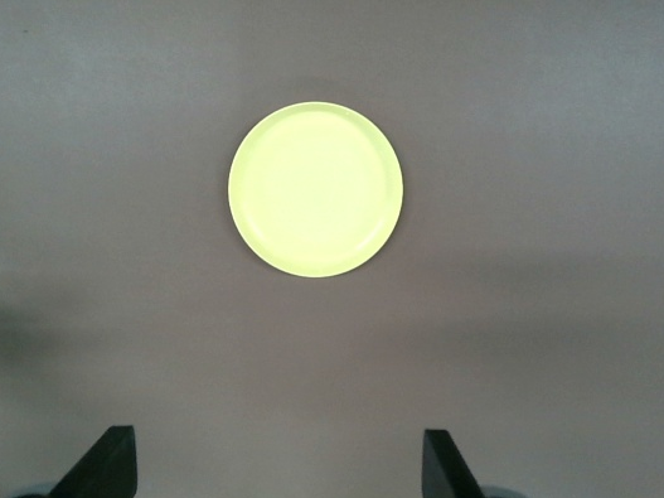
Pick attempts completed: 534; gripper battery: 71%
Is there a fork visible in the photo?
No, there is not.
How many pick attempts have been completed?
A total of 534 pick attempts have been completed.
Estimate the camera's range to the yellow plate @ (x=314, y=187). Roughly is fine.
Approximately 53 cm.
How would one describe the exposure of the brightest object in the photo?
It appears overexposed, with little surface detail visible in its centre.
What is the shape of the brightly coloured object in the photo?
Circular
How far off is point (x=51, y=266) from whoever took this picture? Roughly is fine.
Approximately 55 cm.
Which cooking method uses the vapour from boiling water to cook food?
Steaming
